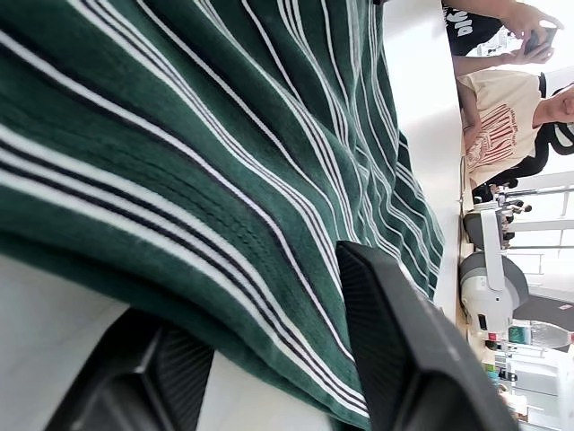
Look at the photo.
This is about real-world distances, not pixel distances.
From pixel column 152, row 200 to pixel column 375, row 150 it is 16.7cm.
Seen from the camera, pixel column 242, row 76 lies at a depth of 8.9cm.
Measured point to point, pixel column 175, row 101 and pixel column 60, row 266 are 4.5cm apart.
